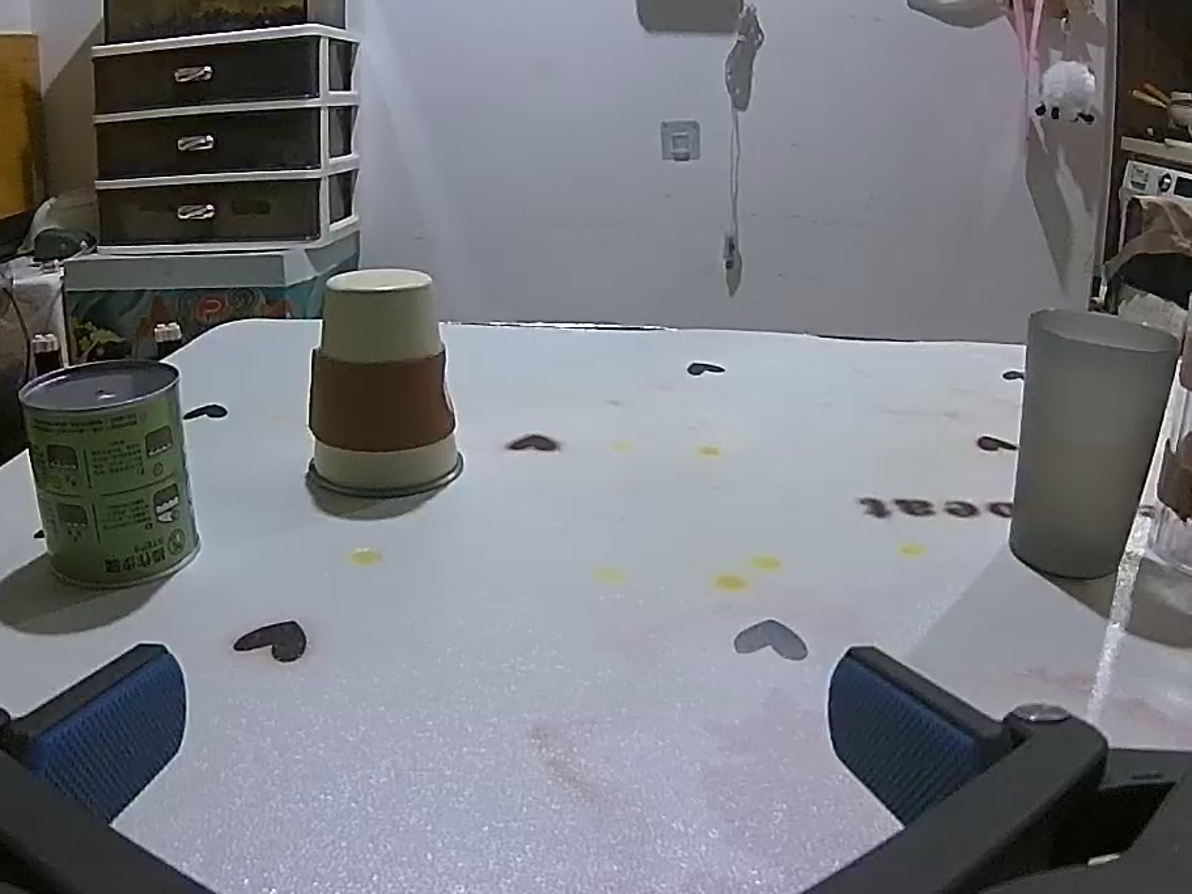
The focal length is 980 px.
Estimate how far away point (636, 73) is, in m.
1.287
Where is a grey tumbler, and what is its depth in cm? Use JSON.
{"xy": [1082, 441], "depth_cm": 36.9}
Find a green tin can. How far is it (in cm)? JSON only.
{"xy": [107, 474], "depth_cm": 37.9}
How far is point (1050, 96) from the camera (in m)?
1.168
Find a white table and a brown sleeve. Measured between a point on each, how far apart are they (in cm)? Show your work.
White table: at (577, 651), depth ≈ 35.6 cm
Brown sleeve: at (381, 382), depth ≈ 48.1 cm
Offset in the image plane ≈ 13.7 cm
Depth offset = 48.1 - 35.6 = 12.5 cm
Straight-line distance = √(offset in the image plane² + depth offset²) = √(13.7² + 12.5²) = 18.5 cm
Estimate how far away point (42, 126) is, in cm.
140.5
